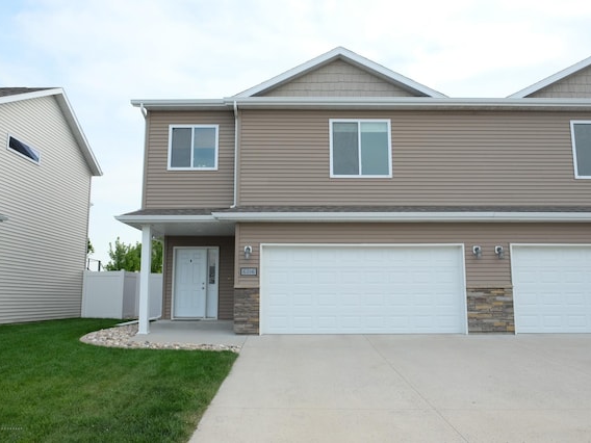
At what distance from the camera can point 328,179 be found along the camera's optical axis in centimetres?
1093

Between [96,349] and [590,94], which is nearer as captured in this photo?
[96,349]

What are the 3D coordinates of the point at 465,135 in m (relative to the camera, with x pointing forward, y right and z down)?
(11.22, 4.08, -2.06)

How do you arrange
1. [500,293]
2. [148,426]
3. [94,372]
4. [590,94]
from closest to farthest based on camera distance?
[148,426], [94,372], [500,293], [590,94]

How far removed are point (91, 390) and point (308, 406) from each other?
8.36 ft

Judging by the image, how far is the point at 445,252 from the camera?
1027 cm

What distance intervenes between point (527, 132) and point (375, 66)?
4053 mm

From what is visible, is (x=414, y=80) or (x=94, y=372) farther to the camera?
(x=414, y=80)

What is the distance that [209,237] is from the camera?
42.5 feet

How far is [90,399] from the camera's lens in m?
5.07

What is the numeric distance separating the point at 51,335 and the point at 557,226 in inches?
442

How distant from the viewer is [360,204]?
35.4 ft

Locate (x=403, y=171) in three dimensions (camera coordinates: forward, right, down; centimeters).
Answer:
(1099, 253, -119)

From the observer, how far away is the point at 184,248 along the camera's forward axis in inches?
509

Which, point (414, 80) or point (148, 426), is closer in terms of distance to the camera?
point (148, 426)

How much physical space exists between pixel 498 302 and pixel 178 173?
26.6ft

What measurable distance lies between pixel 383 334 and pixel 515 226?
3.77m

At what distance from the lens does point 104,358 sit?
7.31 m

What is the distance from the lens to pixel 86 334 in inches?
403

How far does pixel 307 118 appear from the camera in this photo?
11.2m

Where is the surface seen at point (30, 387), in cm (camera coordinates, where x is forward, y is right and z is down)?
(554, -314, 197)

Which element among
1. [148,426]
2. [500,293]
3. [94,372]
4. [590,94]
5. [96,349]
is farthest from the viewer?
[590,94]

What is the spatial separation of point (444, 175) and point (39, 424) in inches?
371
